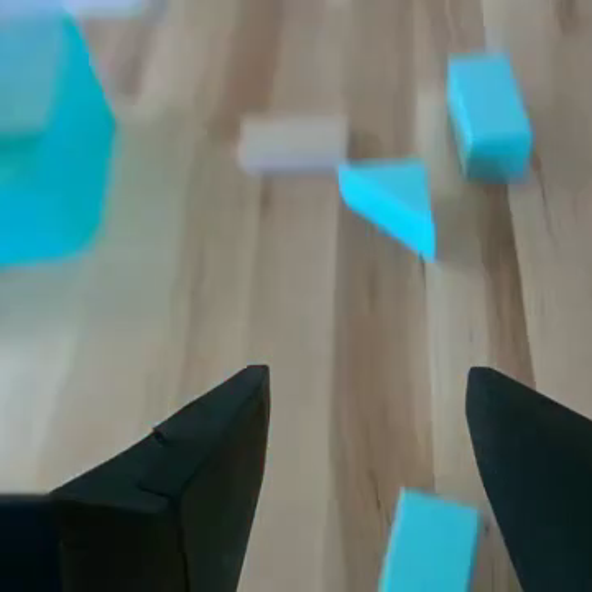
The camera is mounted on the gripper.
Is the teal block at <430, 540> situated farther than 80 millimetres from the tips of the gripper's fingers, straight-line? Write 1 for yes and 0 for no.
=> 1
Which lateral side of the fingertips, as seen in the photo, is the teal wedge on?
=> right
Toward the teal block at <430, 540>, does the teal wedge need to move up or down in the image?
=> down
